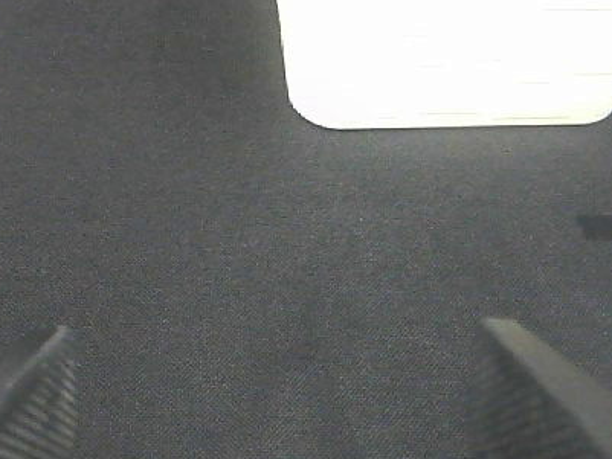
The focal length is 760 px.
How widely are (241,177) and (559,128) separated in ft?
0.680

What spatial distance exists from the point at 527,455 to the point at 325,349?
0.292 metres

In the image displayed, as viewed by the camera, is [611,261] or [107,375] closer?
[107,375]

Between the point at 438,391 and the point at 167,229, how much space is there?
0.551 ft

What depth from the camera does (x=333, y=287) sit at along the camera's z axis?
0.413m

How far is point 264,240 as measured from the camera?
1.400 feet

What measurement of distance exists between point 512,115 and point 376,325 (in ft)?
0.546

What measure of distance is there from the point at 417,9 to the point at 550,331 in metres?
0.180

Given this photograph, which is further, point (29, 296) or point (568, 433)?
point (29, 296)

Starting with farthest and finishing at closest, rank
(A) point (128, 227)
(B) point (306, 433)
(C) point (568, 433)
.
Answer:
1. (A) point (128, 227)
2. (B) point (306, 433)
3. (C) point (568, 433)

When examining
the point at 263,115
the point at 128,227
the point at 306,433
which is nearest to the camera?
the point at 306,433

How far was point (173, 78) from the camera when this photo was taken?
49.7 cm

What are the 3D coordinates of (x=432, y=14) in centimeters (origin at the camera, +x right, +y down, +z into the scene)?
(6.5, -11.1, 39.3)

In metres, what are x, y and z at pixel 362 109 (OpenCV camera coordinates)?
(0.034, -0.073, 0.458)

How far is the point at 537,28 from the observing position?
40.7 cm

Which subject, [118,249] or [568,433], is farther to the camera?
[118,249]

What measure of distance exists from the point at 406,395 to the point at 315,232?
0.342 ft

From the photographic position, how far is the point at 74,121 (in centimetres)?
46.7

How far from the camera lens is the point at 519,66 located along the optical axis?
17.07 inches

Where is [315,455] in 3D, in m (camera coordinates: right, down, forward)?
(0.004, 0.103, 0.360)

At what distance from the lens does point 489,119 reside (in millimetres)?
476

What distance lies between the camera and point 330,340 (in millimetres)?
394

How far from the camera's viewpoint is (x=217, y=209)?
1.433 ft
